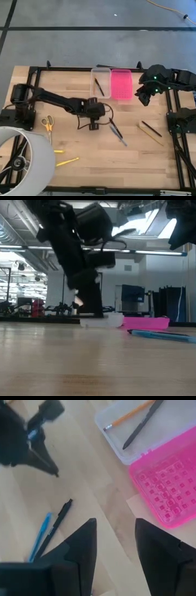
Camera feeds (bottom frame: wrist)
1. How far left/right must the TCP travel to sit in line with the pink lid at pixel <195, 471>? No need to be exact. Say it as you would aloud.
Seventeen centimetres right
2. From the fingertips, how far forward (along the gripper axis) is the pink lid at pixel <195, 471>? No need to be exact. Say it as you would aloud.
Twenty-two centimetres
